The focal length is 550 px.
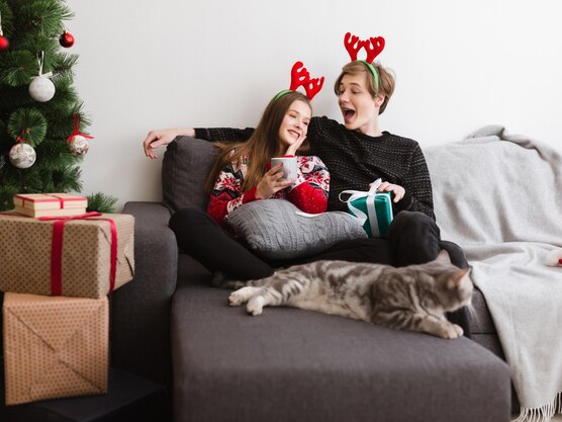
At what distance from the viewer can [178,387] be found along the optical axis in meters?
1.14

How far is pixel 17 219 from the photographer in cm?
146

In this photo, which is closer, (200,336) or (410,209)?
(200,336)

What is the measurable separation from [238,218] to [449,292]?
2.50ft

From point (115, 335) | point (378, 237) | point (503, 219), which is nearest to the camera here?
point (115, 335)

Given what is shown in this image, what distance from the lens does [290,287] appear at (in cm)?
156

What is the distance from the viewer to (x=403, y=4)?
258 centimetres

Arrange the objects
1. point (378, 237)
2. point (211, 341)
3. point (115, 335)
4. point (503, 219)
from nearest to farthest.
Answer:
point (211, 341), point (115, 335), point (378, 237), point (503, 219)

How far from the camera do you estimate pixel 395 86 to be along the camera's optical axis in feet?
8.60

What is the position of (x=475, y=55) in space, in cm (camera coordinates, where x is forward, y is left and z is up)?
(269, -96, 76)

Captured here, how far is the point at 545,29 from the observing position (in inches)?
108

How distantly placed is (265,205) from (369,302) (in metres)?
0.52

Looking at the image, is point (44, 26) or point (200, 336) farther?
point (44, 26)

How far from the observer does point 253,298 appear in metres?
1.49

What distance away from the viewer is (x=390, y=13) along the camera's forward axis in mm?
2573

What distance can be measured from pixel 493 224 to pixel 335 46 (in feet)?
3.51

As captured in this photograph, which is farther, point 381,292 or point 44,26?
point 44,26

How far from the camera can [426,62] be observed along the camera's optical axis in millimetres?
2641

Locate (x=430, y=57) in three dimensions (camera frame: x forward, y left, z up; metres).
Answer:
(2.64, -0.72, 0.74)

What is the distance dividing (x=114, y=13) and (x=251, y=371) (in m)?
1.76

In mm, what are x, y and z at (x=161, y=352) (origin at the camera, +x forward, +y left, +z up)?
(1704, 372, -440)

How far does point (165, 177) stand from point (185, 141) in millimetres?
173

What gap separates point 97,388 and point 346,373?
66 centimetres
